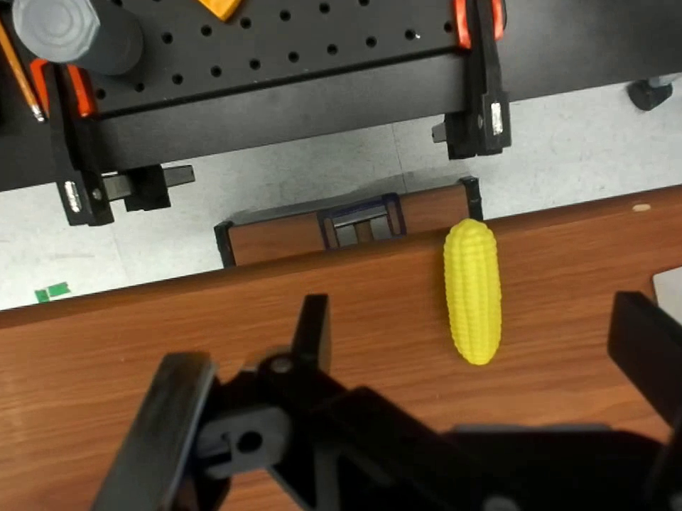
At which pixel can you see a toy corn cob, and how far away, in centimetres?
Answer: <474, 294>, 30.6 centimeters
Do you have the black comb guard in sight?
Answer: no
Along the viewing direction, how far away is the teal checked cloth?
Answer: I'd need a view that shows the teal checked cloth, and this one doesn't.
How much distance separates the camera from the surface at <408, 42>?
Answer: around 33.5 centimeters
